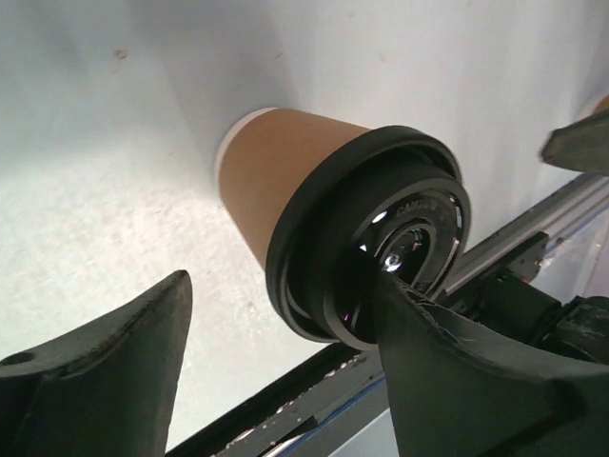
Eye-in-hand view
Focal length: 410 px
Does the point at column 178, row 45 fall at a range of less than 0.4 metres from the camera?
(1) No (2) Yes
(2) Yes
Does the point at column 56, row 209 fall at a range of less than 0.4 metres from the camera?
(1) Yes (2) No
(1) Yes
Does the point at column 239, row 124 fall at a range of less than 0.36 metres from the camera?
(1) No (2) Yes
(2) Yes
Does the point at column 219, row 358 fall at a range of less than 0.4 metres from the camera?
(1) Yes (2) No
(1) Yes
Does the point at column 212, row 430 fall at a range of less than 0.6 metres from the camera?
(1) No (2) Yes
(2) Yes
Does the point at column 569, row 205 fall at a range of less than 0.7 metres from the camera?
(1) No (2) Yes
(2) Yes
